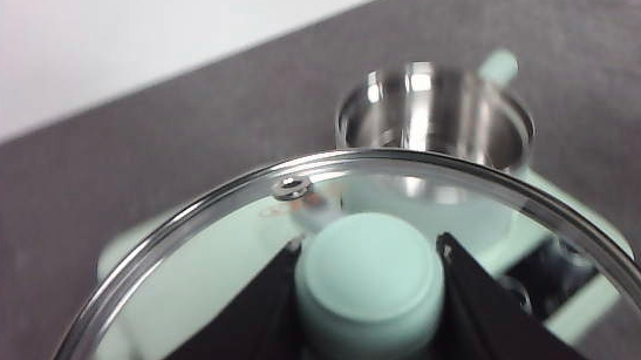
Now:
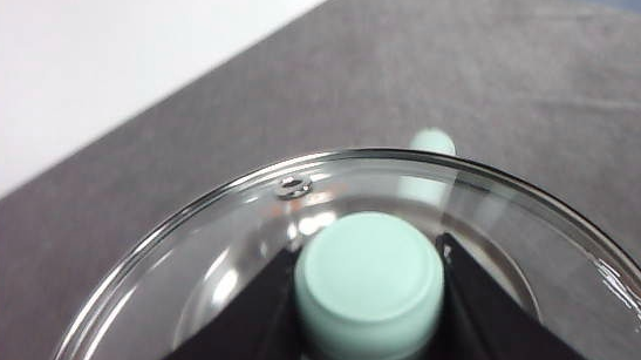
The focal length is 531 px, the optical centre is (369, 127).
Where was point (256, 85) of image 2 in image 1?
[385, 21]
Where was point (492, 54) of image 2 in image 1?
[579, 27]
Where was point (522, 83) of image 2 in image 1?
[596, 52]
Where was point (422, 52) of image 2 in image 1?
[520, 17]
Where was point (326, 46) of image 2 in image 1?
[444, 2]
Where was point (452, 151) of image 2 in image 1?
[514, 64]
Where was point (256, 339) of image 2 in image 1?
on the gripper
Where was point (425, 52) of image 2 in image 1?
[523, 18]
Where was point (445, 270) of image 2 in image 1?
on the gripper
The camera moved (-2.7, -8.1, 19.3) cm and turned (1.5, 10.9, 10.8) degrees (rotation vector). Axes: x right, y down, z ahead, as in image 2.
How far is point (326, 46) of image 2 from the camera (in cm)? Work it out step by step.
In image 1: (444, 2)
Lens distortion: small
Corrected for the turn = (444, 2) rotated by (-1.5, -10.9, -10.8) degrees = (320, 15)
Parallax in y = 15 - 46 = -31 px
Pixels from centre = 15 - 127 = -112 px
Depth = (focal length × move down - pixels from centre × move ahead) / parallax = (531 × (-8.1) - (-112) × 19.3) / (-31) = (-4301.1 - (-2161.6)) / (-31) = -2139.5 / (-31) = 69.0 cm
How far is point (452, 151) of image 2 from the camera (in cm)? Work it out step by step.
In image 1: (514, 64)
Lens distortion: small
Corrected for the turn = (514, 64) rotated by (-1.5, -10.9, -10.8) degrees = (397, 64)
Parallax in y = 64 - 151 = -87 px
Pixels from centre = 64 - 127 = -63 px
Depth = (focal length × move down - pixels from centre × move ahead) / parallax = (531 × (-8.1) - (-63) × 19.3) / (-87) = (-4301.1 - (-1215.9)) / (-87) = -3085.2 / (-87) = 35.5 cm
